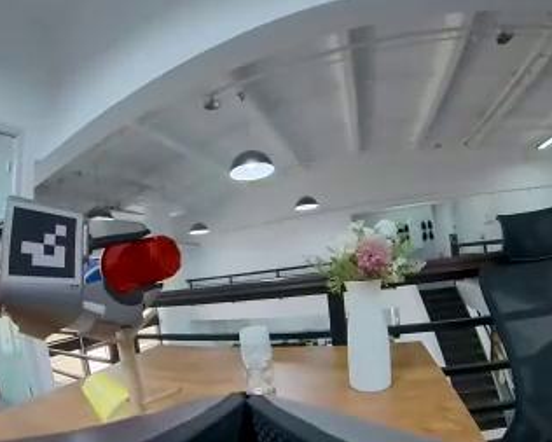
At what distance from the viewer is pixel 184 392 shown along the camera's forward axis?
1.729ft

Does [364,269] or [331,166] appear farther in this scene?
[331,166]

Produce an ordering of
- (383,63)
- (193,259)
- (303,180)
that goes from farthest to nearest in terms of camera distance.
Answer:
(193,259) > (303,180) > (383,63)

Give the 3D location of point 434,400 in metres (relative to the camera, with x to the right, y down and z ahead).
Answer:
(0.302, 0.317, 0.381)

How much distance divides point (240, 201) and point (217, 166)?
175.0 centimetres

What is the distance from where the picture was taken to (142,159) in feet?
14.898

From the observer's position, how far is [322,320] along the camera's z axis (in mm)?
5743

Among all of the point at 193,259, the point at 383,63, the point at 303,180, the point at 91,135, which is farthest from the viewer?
the point at 193,259

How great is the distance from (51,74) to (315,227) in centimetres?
575.2

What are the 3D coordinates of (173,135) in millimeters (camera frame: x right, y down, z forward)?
(-1646, -1448, 4121)

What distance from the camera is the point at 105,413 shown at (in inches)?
9.65

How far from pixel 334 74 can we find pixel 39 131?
363.4cm

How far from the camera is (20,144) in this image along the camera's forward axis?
147.3 centimetres

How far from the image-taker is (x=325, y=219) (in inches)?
253.56

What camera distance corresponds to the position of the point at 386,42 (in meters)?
3.097

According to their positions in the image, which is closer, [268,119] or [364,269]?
[364,269]

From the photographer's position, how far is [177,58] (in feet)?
4.131

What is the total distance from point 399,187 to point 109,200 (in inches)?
249.75

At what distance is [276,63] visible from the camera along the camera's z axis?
316.7 cm

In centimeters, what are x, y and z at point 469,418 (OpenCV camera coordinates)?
(32.5, 30.2, 30.5)

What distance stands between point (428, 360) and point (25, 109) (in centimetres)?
284.6

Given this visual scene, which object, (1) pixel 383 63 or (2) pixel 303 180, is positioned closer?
(1) pixel 383 63

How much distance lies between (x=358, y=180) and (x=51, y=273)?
21.564 feet
